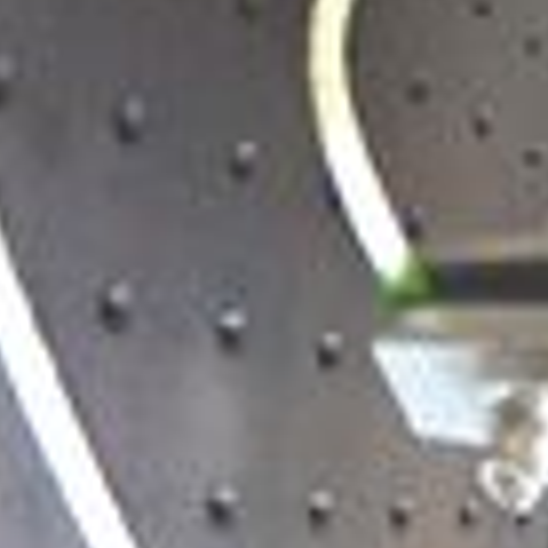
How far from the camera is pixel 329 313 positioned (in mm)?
171

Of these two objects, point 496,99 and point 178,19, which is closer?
point 178,19

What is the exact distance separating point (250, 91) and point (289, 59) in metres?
0.012

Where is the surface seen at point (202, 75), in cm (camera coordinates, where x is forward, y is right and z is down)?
(15.5, -1.3, -2.8)

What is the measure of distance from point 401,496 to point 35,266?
0.295 ft

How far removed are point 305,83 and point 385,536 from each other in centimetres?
7.3

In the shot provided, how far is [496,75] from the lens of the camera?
0.213m

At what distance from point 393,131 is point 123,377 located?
7.9cm

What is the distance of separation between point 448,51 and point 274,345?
0.256ft

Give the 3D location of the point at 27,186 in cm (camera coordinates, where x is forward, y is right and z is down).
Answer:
(13.2, -4.0, -1.1)

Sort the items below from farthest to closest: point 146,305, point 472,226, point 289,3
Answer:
point 472,226
point 289,3
point 146,305

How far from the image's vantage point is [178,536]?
14.5 centimetres

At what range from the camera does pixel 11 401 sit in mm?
127

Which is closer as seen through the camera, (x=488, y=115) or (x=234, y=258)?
(x=234, y=258)

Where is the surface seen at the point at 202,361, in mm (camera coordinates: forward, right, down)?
(151, -13, 12)

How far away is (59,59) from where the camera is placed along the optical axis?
13.7cm

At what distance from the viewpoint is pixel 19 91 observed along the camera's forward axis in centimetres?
13.2

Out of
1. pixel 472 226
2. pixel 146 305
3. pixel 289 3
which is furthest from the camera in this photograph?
pixel 472 226

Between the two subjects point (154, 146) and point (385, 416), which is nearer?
point (154, 146)

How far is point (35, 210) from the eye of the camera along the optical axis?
133 millimetres

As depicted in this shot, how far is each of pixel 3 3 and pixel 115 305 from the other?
0.139ft

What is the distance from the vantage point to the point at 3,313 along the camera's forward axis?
0.385ft

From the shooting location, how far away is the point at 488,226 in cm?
20.6
